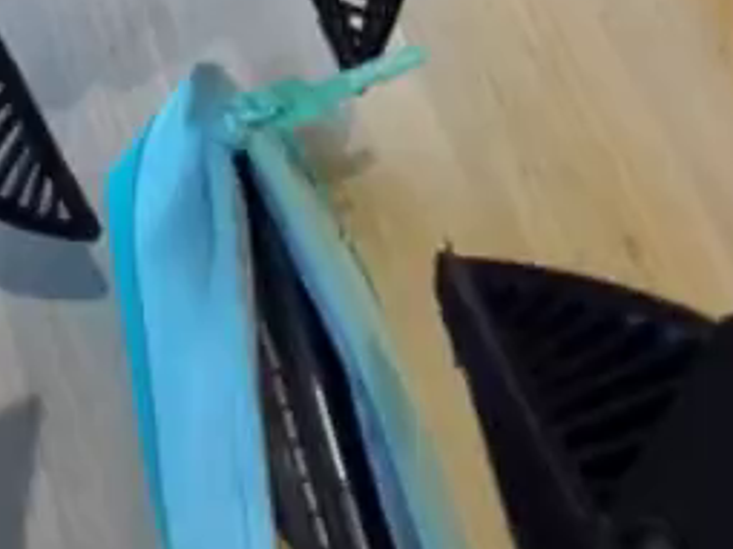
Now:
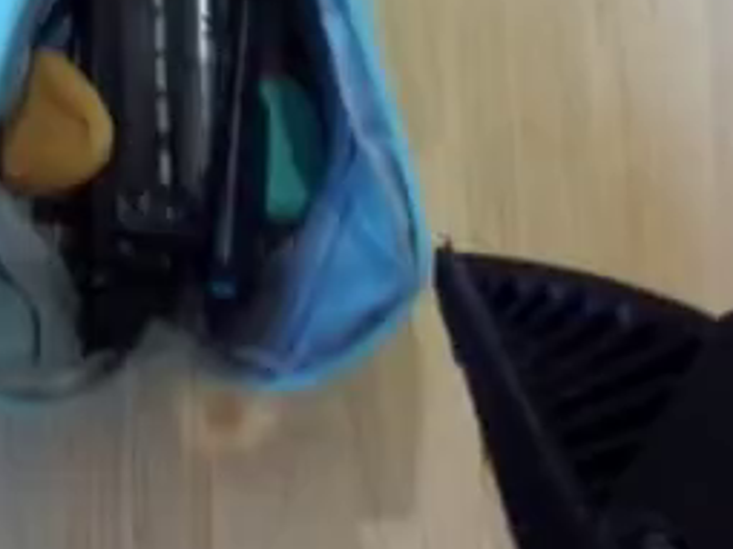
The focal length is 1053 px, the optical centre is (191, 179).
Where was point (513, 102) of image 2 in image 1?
hidden
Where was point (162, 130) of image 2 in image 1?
out of view
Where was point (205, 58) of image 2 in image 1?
[347, 478]
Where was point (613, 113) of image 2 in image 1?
hidden
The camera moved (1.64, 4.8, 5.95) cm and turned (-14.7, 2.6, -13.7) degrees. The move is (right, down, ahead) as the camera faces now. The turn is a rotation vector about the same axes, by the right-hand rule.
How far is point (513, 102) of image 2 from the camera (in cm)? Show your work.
Match in image 1: hidden, so can't triangulate
Estimated depth ≈ 34.5 cm
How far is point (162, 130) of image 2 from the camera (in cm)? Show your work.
Match in image 1: out of view, so can't triangulate
Estimated depth ≈ 28.9 cm
